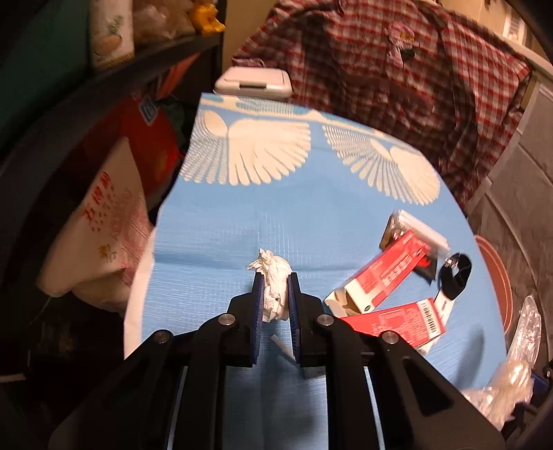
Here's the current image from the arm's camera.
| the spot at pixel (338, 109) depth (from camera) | 64.8 centimetres. |
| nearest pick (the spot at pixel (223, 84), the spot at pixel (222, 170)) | The spot at pixel (222, 170). |
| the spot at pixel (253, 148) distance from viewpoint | 28.5 centimetres. |
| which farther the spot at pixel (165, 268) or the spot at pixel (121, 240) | The spot at pixel (121, 240). |
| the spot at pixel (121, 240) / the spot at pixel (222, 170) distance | 18.3 centimetres. |
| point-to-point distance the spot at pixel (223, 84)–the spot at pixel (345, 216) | 42.7 centimetres. |
